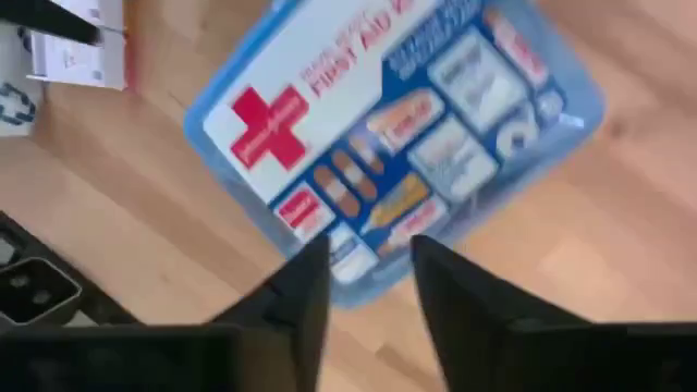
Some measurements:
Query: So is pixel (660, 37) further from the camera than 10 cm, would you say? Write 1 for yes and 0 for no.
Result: 1
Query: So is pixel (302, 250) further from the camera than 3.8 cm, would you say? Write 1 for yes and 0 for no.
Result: 1
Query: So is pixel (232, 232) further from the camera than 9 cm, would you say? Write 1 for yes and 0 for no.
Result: 1
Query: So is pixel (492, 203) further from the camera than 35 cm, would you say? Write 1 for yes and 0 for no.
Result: 0
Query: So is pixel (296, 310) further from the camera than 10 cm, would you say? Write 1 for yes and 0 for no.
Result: 0
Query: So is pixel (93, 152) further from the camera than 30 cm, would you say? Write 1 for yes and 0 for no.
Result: 0
